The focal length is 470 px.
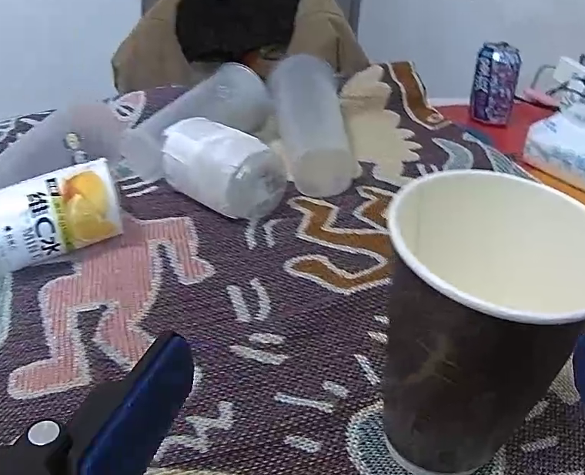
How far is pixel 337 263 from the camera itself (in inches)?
14.05

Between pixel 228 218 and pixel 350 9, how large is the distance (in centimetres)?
172.6

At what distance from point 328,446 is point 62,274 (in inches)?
9.26

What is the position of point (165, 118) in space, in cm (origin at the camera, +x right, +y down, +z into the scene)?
(-12.7, -11.3, 44.1)

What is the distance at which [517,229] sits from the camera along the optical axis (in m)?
0.184

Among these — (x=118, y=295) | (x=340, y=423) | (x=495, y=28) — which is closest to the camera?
(x=340, y=423)

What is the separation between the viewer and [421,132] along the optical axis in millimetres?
582

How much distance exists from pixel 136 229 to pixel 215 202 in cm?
7.3

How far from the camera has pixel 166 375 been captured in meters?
0.103

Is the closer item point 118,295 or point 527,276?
point 527,276

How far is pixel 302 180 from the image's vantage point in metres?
0.424

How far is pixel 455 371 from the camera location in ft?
0.483

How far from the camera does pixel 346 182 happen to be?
1.420 feet

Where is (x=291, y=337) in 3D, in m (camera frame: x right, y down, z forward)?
(-0.002, 0.062, 0.293)

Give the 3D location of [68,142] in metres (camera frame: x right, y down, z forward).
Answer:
(-0.212, -0.082, 0.399)

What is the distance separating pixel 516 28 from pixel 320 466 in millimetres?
1243

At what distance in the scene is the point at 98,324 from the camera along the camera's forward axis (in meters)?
0.297

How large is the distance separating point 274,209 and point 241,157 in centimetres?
6.7

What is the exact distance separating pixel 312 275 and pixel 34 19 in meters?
1.655

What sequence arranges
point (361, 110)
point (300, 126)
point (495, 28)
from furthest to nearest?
point (495, 28) → point (361, 110) → point (300, 126)

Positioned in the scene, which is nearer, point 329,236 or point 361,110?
point 329,236

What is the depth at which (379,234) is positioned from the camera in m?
0.389

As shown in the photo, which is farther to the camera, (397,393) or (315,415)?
(315,415)
